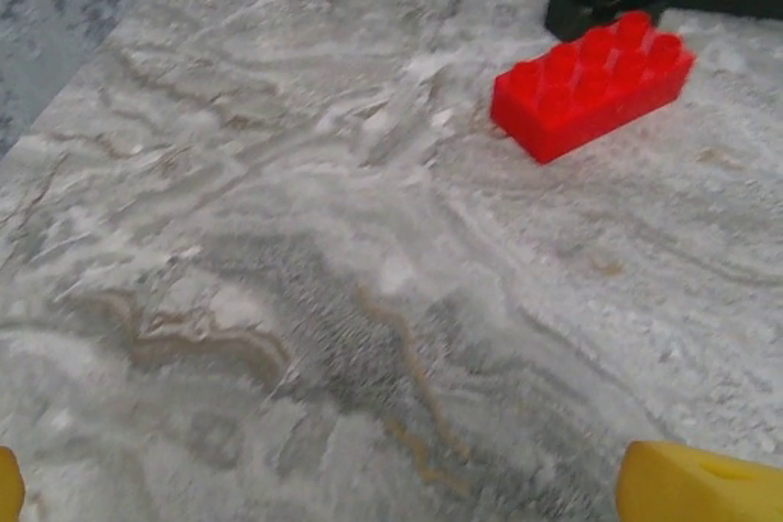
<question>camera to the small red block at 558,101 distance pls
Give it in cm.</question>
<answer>20</answer>
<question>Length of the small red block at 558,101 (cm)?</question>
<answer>7</answer>
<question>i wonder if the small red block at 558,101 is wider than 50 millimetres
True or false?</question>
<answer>false</answer>
